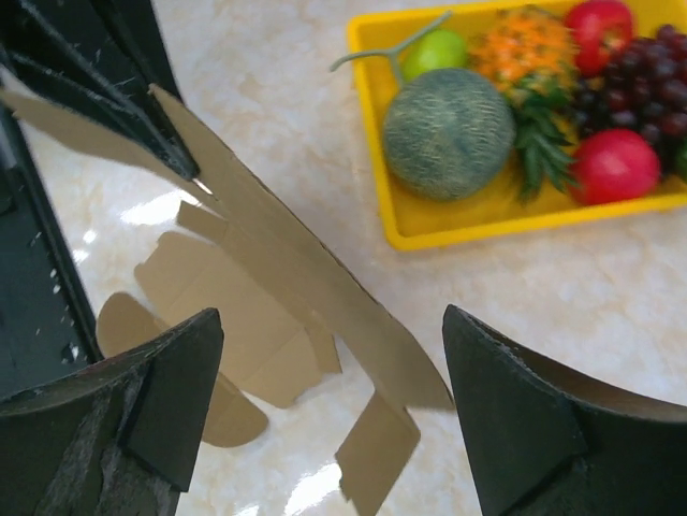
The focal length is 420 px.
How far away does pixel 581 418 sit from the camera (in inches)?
2.64

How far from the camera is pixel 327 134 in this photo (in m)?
0.464

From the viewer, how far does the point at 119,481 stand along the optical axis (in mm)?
79

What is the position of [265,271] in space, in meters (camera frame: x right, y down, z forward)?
(-0.078, 0.010, 0.422)

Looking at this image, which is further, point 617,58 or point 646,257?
point 646,257

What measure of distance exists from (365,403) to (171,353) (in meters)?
0.337

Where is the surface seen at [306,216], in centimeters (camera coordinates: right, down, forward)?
(-3.9, -4.7, 44.6)

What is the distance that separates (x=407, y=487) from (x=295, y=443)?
0.115 metres

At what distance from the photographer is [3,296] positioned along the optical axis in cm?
41.1

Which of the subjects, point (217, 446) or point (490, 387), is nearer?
point (490, 387)

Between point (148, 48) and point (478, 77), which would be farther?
point (478, 77)

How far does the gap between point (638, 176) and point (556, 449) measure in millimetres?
414

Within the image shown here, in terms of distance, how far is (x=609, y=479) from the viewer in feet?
0.199

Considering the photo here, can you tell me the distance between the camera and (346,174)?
45.6cm

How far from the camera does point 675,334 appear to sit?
0.438 metres

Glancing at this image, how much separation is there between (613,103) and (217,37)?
16.83 inches

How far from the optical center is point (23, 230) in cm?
42.6
